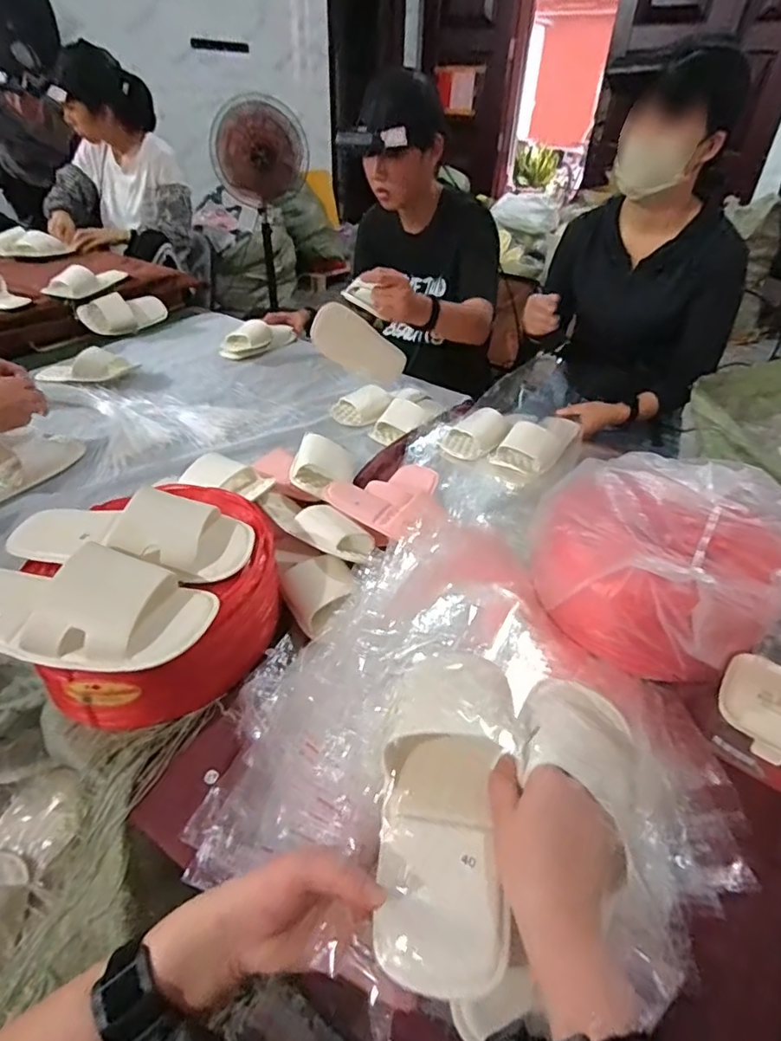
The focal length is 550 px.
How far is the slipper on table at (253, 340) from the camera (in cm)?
141.9
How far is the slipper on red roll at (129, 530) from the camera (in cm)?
61.1
